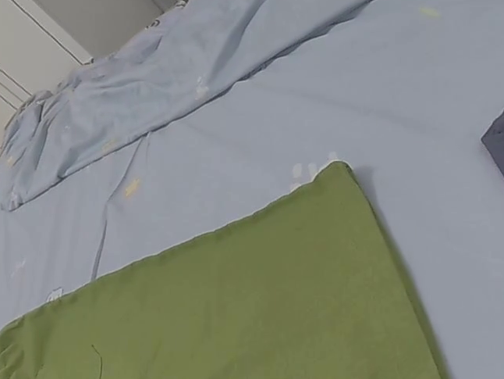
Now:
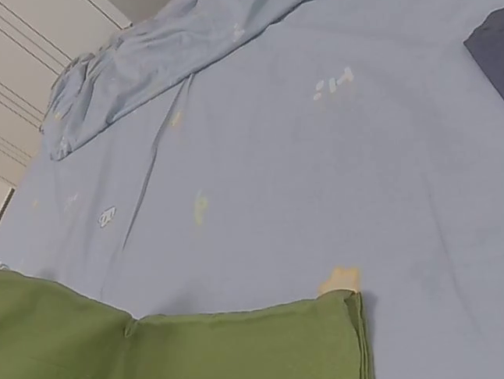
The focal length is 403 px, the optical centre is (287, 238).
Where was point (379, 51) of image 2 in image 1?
[371, 135]
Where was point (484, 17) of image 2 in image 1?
[503, 104]
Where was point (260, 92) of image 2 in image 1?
[225, 171]
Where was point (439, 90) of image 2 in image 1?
[451, 202]
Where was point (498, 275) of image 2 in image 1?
out of view
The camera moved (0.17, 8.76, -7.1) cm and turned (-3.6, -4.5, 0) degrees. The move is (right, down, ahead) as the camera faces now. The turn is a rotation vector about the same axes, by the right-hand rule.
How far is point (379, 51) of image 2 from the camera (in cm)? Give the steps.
Match in image 1: (371, 135)
Lens distortion: too large to triangulate
Estimated depth ≈ 40.0 cm
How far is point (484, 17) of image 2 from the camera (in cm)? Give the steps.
Match in image 1: (503, 104)
Lens distortion: too large to triangulate
Estimated depth ≈ 33.4 cm
